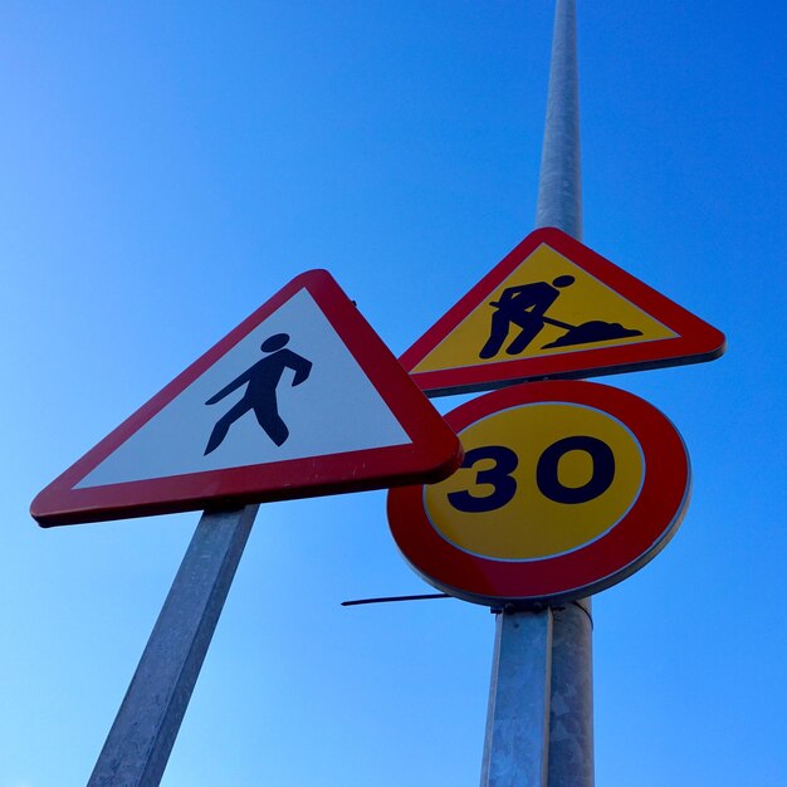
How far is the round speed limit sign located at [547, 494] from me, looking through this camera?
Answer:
Roughly 2.48 metres.
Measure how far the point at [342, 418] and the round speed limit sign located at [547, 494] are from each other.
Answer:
Roughly 0.47 metres.
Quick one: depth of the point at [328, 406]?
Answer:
Roughly 2.31 metres.
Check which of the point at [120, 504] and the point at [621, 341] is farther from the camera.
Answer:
The point at [621, 341].
